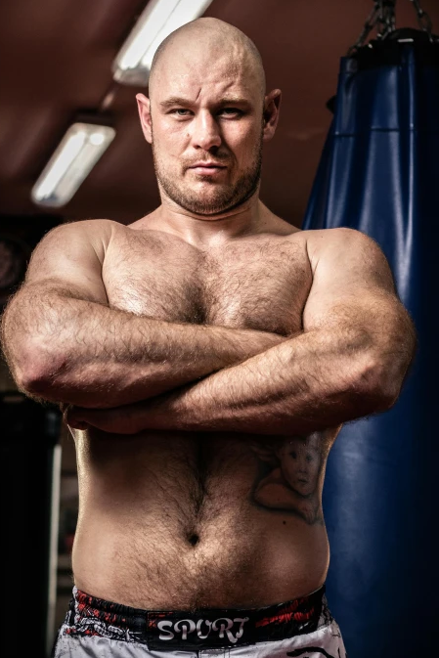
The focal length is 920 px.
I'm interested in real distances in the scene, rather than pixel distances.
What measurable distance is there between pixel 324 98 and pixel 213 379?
10.9 ft

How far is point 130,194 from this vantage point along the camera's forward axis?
6167 mm

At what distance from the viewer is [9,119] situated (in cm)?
483

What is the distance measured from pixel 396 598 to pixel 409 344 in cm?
91

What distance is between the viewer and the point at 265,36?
12.7ft

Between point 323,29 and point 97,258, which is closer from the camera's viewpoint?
point 97,258

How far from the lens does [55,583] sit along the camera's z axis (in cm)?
454

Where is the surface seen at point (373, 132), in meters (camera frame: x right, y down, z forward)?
(0.40, -0.51, 2.38)

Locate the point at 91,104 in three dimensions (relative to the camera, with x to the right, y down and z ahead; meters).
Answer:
(-0.64, -1.13, 4.62)

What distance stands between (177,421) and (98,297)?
27cm

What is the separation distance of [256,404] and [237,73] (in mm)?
654

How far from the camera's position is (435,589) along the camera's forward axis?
7.22 feet

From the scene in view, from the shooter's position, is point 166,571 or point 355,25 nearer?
point 166,571

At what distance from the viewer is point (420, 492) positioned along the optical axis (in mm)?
2220

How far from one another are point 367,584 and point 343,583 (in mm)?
58

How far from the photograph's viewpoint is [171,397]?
4.85ft

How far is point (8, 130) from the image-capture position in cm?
499

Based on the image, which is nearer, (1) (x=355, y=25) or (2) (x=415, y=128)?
(2) (x=415, y=128)

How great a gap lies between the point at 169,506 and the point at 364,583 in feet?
2.88

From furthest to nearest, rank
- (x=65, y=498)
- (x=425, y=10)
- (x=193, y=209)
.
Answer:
(x=65, y=498) → (x=425, y=10) → (x=193, y=209)

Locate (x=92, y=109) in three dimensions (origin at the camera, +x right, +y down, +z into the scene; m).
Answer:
(-0.65, -1.12, 4.69)

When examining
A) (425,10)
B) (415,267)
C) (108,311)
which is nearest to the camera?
(108,311)

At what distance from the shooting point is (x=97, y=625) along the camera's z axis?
1.54 meters
